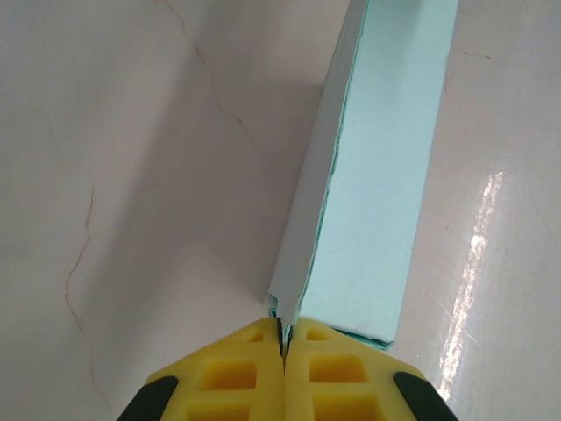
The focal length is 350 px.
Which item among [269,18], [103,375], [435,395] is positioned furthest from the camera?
[269,18]

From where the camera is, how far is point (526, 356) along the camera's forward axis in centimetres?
21.1

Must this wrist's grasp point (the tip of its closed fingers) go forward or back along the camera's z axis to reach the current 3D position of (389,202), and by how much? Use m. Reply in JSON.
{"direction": "forward", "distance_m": 0.026}

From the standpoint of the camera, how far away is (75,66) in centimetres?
24.4

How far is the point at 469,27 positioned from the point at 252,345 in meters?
0.286

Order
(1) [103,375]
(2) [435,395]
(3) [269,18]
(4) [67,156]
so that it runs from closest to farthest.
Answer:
(2) [435,395] → (1) [103,375] → (4) [67,156] → (3) [269,18]

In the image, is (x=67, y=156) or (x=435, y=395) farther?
(x=67, y=156)

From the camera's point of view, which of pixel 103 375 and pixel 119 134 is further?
pixel 119 134

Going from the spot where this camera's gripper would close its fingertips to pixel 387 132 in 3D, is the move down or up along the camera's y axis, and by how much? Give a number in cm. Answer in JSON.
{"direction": "up", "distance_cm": 6.2}

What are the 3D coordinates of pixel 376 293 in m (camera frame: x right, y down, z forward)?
(0.031, 0.027, 0.112)

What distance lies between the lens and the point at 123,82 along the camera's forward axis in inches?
9.52

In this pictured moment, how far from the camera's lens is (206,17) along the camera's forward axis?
0.253 m

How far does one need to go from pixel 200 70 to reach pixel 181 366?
224 millimetres

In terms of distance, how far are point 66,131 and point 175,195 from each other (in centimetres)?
9.0

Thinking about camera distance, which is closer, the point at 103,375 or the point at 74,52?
the point at 103,375

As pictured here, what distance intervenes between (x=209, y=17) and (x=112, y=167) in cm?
13.1

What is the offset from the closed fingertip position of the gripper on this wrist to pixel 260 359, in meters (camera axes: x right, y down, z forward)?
(-0.006, -0.004, -0.024)

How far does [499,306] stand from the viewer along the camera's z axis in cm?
21.6

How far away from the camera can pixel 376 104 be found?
0.124 m

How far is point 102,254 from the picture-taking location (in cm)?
21.8

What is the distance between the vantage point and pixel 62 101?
238 millimetres

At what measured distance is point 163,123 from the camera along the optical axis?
0.776 feet

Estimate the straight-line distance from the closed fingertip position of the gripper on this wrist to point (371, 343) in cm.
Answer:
3.3

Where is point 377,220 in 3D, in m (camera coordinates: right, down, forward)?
(0.033, 0.004, 0.117)

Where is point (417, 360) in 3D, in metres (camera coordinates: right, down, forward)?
(0.084, 0.092, 0.209)

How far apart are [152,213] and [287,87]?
0.127m

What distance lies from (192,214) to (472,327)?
0.628ft
